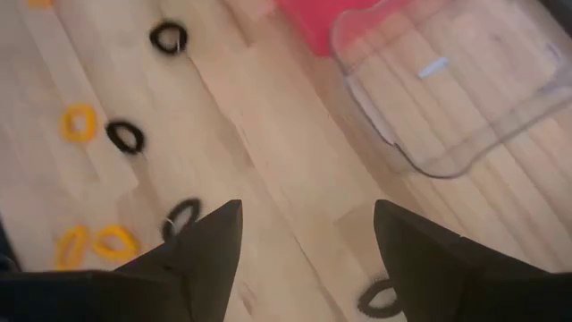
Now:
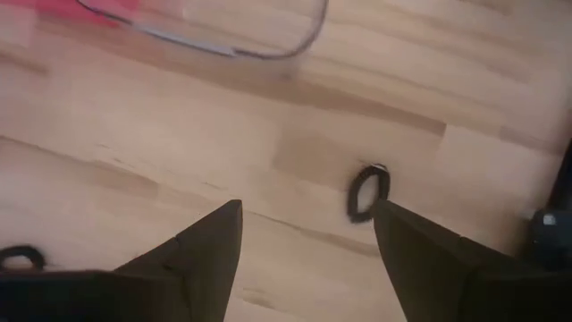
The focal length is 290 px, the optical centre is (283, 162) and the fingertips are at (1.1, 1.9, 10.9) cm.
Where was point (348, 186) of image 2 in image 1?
[375, 280]
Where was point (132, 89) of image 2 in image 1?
[292, 98]
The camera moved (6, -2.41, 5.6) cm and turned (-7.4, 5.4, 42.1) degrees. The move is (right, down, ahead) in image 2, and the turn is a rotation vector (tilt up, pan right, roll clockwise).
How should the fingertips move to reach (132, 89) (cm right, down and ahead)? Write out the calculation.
Match in image 1: (292, 98)
Lens distortion: small
Corrected for the turn = (292, 98) rotated by (7.4, -5.4, -42.1) degrees = (206, 81)
Disparity in x = 206 - 132 = 74 px
Pixels from centre = 206 - 283 = -77 px
Depth = (focal length × move right - pixels from centre × move ahead) / disparity = (290 × 6 - (-77) × 5.6) / 74 = (1740 - (-431.2)) / 74 = 2171.2 / 74 = 29.3 cm
Right of the camera = (x - centre x) × depth / focal length = (132 - 283) × 29.3 / 290 = -15.3 cm
Down from the camera = (y - centre y) × depth / focal length = (89 - 162) × 29.3 / 290 = -7.4 cm
From the fingertips = (right, down, depth) - fingertips = (-15.3, -7.4, 29.3) - (1.1, 1.9, 10.9) = (-16.4, -9.3, 18.4) cm
If I closed now, would that point be between the fingertips? no
